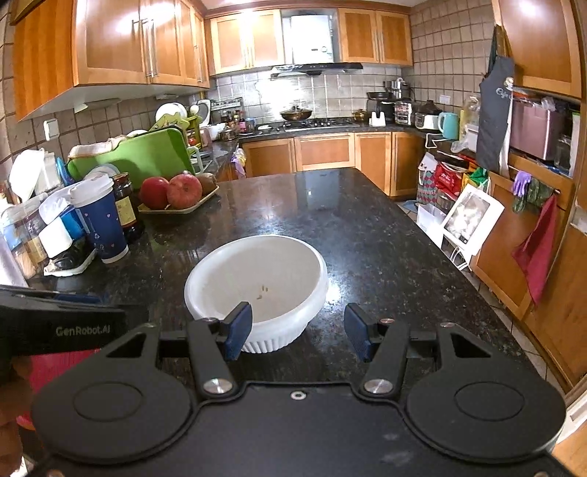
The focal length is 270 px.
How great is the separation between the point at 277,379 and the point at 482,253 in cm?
180.7

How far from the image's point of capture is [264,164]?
2603 millimetres

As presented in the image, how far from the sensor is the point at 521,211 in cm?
109.2

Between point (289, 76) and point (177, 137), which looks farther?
point (289, 76)

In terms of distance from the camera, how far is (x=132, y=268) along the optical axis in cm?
39.5

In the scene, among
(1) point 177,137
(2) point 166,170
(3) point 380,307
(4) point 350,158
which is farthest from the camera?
(4) point 350,158

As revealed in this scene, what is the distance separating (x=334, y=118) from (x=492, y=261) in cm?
227.3

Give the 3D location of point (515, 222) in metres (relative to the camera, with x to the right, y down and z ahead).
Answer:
(1.200, -0.107, 1.180)

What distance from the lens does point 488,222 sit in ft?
4.246

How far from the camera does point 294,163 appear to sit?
2631mm

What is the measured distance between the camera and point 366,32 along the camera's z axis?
7.191ft

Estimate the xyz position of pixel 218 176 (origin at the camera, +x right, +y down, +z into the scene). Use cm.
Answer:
(-45.1, -35.9, 144.7)

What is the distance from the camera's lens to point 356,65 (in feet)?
7.452

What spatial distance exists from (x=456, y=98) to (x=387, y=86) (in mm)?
1043

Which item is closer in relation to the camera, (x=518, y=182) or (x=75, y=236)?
(x=75, y=236)

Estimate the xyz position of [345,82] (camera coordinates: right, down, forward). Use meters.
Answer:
(0.516, -1.839, 2.756)

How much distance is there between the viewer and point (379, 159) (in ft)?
8.805

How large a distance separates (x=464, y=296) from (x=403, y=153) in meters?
2.718

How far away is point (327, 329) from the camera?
0.270 m

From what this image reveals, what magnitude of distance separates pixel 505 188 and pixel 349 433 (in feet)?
5.568

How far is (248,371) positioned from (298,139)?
2528 mm

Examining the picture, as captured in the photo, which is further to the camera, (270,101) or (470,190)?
(270,101)

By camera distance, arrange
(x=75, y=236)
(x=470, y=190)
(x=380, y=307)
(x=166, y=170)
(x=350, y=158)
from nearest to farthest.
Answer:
(x=380, y=307) → (x=75, y=236) → (x=166, y=170) → (x=470, y=190) → (x=350, y=158)
